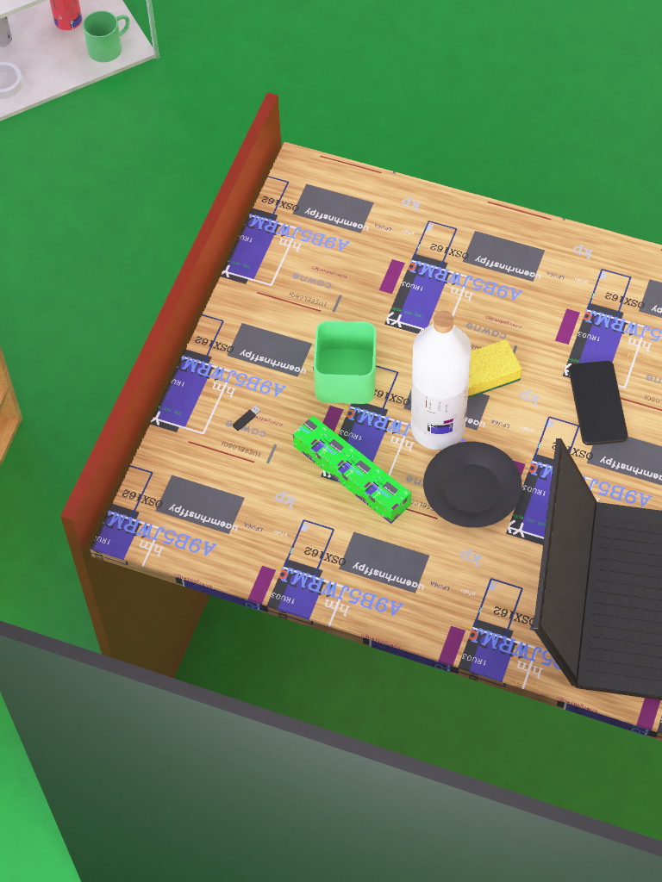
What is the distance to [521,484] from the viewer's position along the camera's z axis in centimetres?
307.5

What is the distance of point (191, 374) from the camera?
3.212m

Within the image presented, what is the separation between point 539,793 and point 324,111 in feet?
5.715

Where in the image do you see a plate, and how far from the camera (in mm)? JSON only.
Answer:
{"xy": [472, 484], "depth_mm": 3092}

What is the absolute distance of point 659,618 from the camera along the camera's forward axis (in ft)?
9.704

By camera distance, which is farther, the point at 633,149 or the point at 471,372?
the point at 633,149

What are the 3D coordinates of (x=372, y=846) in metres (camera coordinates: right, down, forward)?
(0.061, 0.595, 2.861)

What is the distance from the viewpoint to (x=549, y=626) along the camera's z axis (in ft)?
9.199

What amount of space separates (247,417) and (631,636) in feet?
2.326

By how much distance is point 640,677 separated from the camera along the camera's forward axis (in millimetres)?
2910

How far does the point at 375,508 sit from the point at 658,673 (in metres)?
0.509

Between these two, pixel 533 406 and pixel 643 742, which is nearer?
pixel 533 406

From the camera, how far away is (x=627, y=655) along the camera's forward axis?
9.607 ft

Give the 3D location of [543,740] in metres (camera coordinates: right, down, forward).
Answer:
(0.414, 0.584, 3.801)

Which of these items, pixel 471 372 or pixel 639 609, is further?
pixel 471 372

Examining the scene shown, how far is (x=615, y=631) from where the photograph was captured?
9.673ft

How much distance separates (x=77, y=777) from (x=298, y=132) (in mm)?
1972

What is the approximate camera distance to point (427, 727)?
3.820 metres

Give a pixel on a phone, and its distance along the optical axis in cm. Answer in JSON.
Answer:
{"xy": [597, 402], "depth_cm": 315.9}
